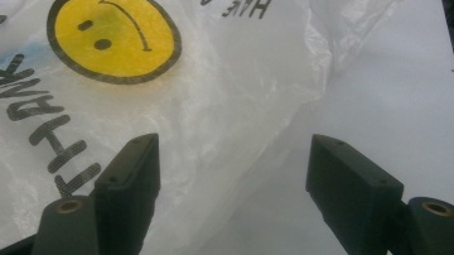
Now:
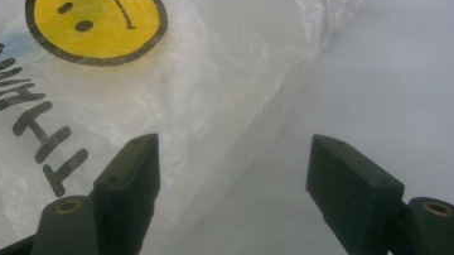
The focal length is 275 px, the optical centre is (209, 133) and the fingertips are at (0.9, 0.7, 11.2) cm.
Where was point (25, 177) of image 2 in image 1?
[37, 186]
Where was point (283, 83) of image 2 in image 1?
[292, 120]
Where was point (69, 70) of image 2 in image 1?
[86, 85]
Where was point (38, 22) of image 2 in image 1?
[58, 36]
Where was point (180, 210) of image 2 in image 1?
[189, 229]
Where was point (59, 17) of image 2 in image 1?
[79, 33]
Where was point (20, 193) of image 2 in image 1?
[31, 201]
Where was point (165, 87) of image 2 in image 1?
[177, 110]
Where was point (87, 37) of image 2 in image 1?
[105, 55]
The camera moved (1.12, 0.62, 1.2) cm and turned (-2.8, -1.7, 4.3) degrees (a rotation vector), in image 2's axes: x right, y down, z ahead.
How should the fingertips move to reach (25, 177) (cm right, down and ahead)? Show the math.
Match in image 1: (37, 186)
Lens distortion: small
With the camera's turn undone = (37, 186) rotated by (2.8, 1.7, -4.3) degrees = (53, 183)
Shift in x = 53 - 25 = 28 px
Pixels from centre = 53 - 209 = -156 px
Depth = (focal length × move right - pixels from centre × move ahead) / shift = (275 × 1.12 - (-156) × 1.2) / 28 = (308 - (-187.2)) / 28 = 495.2 / 28 = 17.7 cm
Right of the camera = (x - centre x) × depth / focal length = (25 - 209) × 17.7 / 275 = -11.8 cm
Down from the camera = (y - centre y) × depth / focal length = (177 - 133) × 17.7 / 275 = 2.8 cm
Offset = (right, down, depth) - fingertips = (-11.8, 2.8, 17.7) - (0.9, 0.7, 11.2) = (-12.7, 2.1, 6.5) cm
Between the fingers? no
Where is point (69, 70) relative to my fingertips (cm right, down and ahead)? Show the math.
Match in image 1: (86, 85)
Lens distortion: small
With the camera's turn undone = (86, 85) rotated by (2.8, 1.7, -4.3) degrees = (91, 81)
Shift in x = 91 - 69 = 22 px
Pixels from centre = 91 - 209 = -118 px
Depth = (focal length × move right - pixels from centre × move ahead) / shift = (275 × 1.12 - (-118) × 1.2) / 22 = (308 - (-141.6)) / 22 = 449.6 / 22 = 20.4 cm
Right of the camera = (x - centre x) × depth / focal length = (69 - 209) × 20.4 / 275 = -10.4 cm
Down from the camera = (y - centre y) × depth / focal length = (70 - 133) × 20.4 / 275 = -4.7 cm
Offset = (right, down, depth) - fingertips = (-10.4, -4.7, 20.4) - (0.9, 0.7, 11.2) = (-11.3, -5.4, 9.2) cm
Between the fingers? no
